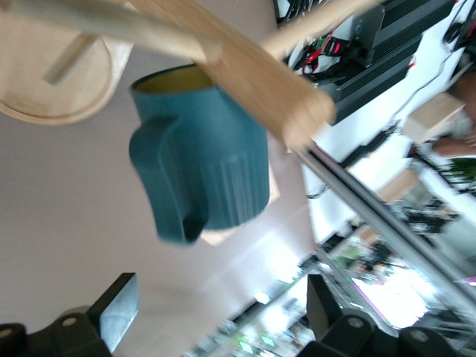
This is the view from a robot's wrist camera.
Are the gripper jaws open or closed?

The gripper is open, with its two fingers well apart.

whats the distance to the cup seen at column 208, row 163 from the gripper fingers
Give it in centimeters. A rough figure will do. Answer in JSON.

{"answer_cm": 7}

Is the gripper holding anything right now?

No, there's nothing between the gripper's fingers.

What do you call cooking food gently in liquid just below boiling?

Simmering

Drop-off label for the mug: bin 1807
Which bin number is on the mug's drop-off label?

The label says bin 1807.

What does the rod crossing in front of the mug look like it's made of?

It looks like light-colored wood.

